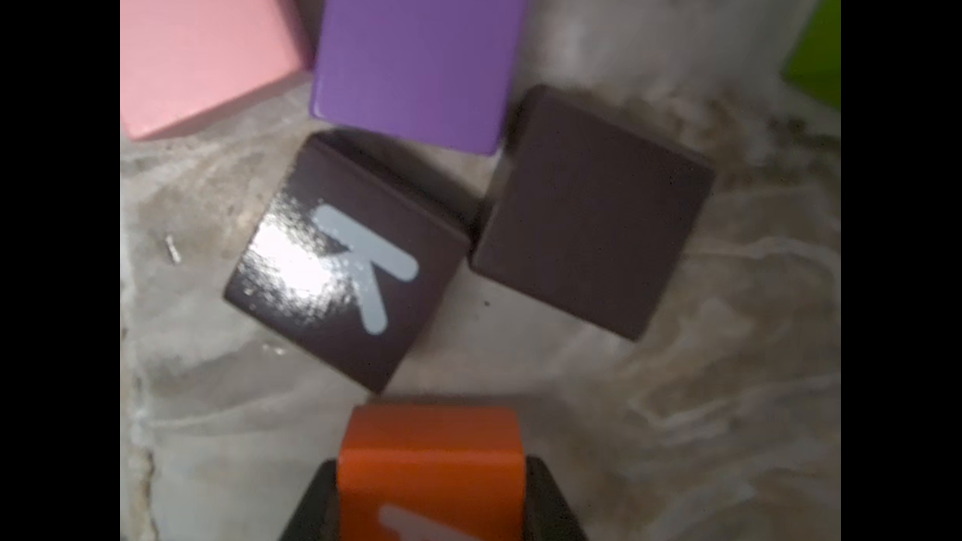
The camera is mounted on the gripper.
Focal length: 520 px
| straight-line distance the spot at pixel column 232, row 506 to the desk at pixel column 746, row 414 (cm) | 10.1 |
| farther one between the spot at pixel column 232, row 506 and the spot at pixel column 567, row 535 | spot at pixel column 232, row 506 |
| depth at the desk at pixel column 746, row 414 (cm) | 11.0 |
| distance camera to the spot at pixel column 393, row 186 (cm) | 7.8 |
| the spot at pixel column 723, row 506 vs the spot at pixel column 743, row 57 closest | spot at pixel column 743, row 57 |
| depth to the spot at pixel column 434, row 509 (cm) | 8.7 |
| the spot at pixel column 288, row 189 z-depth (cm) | 7.6 |
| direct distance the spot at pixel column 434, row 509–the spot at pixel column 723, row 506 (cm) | 6.2 |
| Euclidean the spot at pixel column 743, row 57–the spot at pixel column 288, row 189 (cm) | 8.0 |
